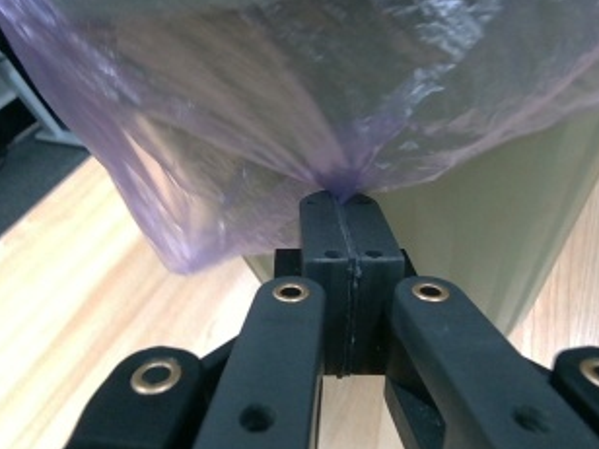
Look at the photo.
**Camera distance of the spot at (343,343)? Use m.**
0.089 metres

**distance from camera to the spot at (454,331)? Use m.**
0.066 metres

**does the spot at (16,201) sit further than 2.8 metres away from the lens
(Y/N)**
N

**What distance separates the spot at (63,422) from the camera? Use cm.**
23.4 centimetres

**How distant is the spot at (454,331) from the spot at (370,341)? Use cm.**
2.6 centimetres

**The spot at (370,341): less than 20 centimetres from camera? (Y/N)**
Y

